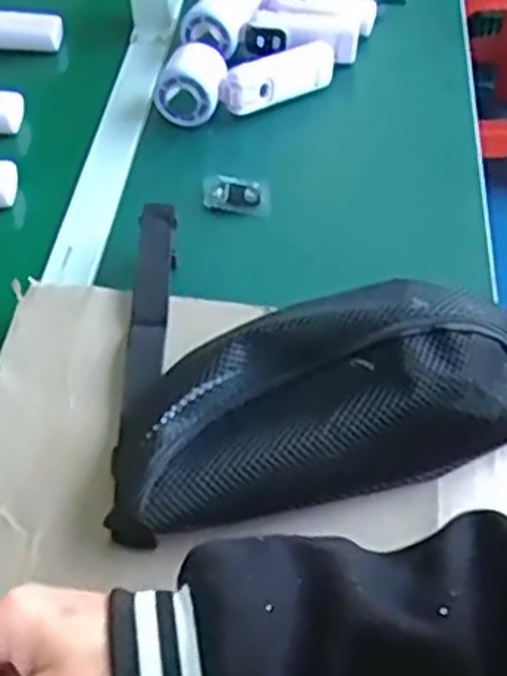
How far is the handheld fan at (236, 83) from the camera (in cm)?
79.1
